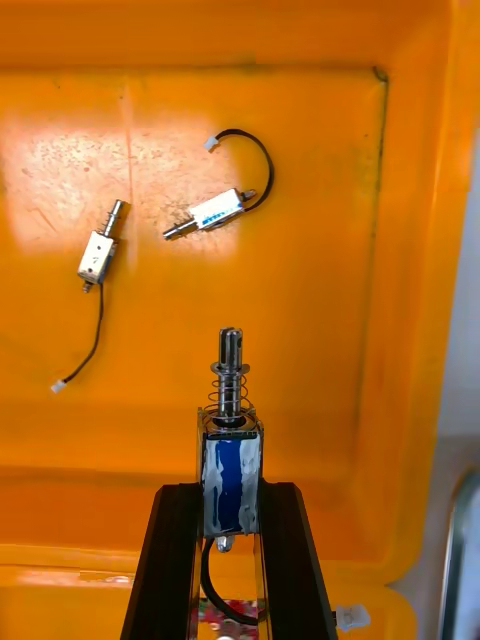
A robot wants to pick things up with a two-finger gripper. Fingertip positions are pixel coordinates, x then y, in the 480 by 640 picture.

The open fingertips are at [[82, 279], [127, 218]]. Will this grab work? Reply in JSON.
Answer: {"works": false, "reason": "slips"}

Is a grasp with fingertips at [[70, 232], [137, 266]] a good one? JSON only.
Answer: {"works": true}

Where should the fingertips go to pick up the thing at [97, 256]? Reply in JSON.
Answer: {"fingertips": [[77, 235], [132, 260]]}

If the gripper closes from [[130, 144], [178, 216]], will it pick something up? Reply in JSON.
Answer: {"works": false, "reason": "misses"}

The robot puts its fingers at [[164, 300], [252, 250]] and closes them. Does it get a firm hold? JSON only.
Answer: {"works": false, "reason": "misses"}

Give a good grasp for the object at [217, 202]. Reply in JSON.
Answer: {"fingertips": [[206, 183], [232, 237]]}

